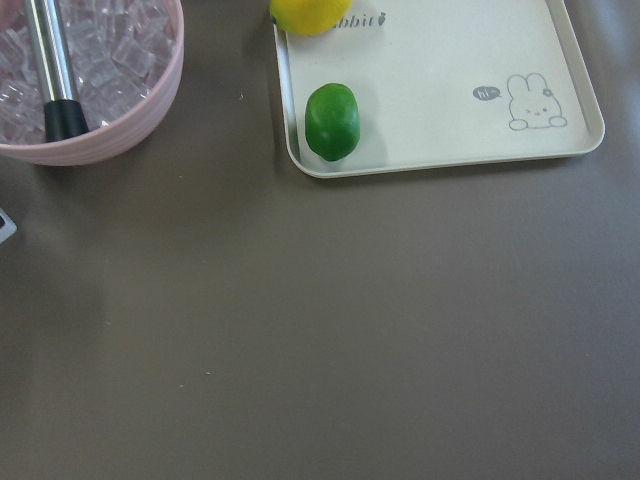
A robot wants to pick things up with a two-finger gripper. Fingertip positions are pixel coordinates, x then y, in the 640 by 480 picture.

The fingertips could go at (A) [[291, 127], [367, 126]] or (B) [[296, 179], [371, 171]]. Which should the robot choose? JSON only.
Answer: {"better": "A", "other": "misses"}

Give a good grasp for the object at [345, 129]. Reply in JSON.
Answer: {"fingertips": [[292, 131], [366, 127]]}

